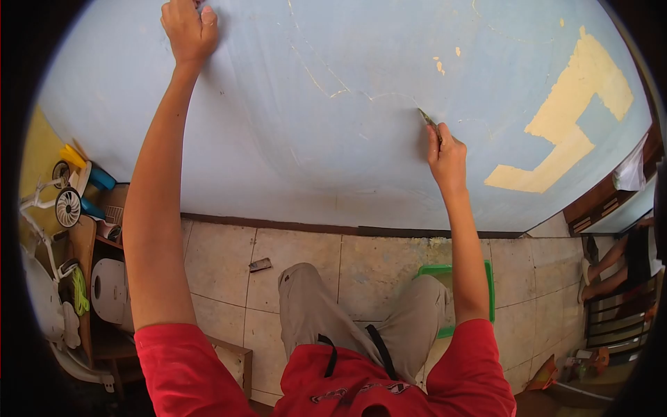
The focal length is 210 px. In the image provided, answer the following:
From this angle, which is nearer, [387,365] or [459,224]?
[459,224]

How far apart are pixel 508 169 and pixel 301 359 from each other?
29.64 inches

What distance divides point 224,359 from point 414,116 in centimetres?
111.7

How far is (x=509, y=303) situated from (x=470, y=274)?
95.3 cm

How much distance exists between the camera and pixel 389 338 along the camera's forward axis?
516 mm

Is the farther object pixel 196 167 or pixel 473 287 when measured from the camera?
pixel 196 167

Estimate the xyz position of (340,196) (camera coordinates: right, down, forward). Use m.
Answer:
(-0.016, -0.042, 0.645)

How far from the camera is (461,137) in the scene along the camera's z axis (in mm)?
370

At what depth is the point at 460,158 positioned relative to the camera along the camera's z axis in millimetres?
316

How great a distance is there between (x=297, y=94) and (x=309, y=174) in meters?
0.26

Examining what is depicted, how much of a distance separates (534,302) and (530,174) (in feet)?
3.27

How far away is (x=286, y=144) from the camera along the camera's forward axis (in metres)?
0.44

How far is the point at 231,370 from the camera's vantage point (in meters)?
0.64

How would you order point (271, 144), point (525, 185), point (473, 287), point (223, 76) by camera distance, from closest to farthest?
1. point (223, 76)
2. point (473, 287)
3. point (271, 144)
4. point (525, 185)

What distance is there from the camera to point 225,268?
2.817 ft

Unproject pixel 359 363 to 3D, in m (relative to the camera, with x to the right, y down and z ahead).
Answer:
(0.036, 0.395, 0.447)

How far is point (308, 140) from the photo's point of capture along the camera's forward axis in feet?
1.40

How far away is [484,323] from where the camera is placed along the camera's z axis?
26.8cm

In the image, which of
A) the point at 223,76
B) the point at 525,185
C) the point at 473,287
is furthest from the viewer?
the point at 525,185

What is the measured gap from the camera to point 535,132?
30.9cm

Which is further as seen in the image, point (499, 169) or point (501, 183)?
point (501, 183)

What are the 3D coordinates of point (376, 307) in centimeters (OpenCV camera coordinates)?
(13.0, 41.4, 83.7)

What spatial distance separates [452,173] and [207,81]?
0.47 m
